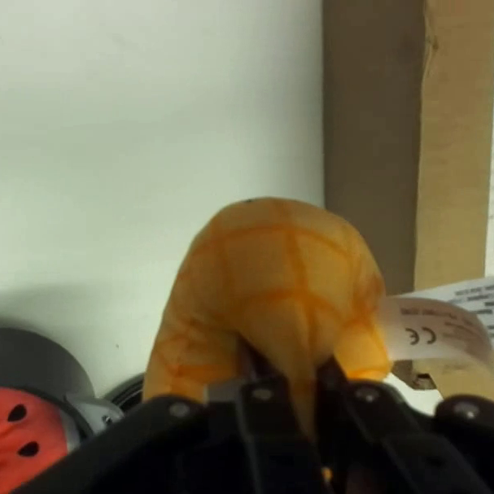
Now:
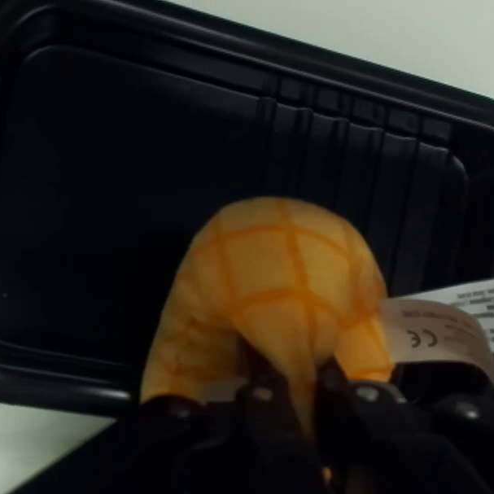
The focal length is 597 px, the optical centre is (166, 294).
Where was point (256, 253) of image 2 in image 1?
moved
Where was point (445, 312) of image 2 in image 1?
moved
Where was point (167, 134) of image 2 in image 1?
out of view
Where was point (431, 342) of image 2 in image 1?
moved
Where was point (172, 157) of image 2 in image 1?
out of view
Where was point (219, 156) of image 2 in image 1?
out of view
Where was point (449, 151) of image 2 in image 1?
out of view
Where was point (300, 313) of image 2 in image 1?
moved
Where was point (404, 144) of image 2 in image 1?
out of view
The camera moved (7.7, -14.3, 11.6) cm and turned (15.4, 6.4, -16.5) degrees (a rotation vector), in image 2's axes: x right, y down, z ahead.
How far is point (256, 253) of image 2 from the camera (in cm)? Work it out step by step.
Match in image 1: it moved, so can't triangulate
Estimated depth ≈ 16.4 cm
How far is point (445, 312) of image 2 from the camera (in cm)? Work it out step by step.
Match in image 1: it moved, so can't triangulate
Estimated depth ≈ 17.7 cm
